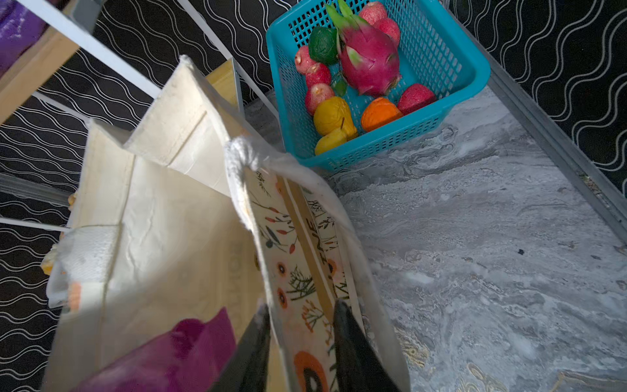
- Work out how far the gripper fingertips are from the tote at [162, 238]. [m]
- About 0.164 metres.
